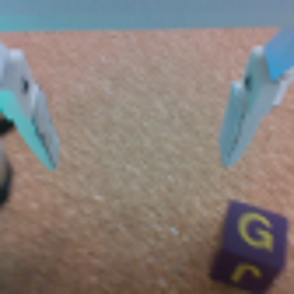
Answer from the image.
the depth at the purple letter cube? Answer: About 7.8 in.
